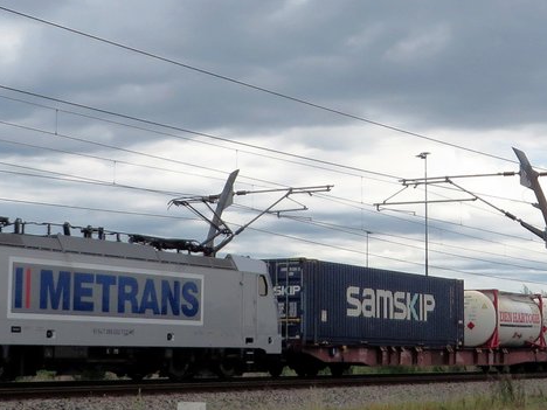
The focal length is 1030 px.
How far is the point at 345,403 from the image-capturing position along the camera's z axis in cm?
2148

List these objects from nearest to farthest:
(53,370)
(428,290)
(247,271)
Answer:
(53,370) < (247,271) < (428,290)

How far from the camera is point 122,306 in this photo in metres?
24.7

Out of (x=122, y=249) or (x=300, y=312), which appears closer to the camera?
(x=122, y=249)

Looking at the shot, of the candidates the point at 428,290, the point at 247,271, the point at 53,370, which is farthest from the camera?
the point at 428,290

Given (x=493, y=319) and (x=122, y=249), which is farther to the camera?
(x=493, y=319)

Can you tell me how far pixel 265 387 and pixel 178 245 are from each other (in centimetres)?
510

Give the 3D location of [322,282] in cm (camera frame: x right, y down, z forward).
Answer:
(153, 241, 3196)

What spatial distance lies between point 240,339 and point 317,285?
4.24 meters

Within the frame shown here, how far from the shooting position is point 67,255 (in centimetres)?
2360

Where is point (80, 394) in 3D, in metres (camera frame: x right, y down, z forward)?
(-3.69, 3.64, 20.08)

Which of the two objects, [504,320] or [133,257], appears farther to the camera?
[504,320]

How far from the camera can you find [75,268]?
77.8 ft

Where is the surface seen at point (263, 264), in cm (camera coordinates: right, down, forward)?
(-27, 175, 3009)

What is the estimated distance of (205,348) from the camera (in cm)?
2795

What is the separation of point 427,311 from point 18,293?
1767cm

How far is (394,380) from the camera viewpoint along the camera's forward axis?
30276 mm

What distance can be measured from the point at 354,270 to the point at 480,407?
1283 centimetres

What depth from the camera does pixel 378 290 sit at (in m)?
34.3

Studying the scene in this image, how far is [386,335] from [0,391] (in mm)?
17294

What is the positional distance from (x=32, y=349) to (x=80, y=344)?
104 cm

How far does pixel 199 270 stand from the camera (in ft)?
89.5

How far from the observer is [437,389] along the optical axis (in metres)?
25.7
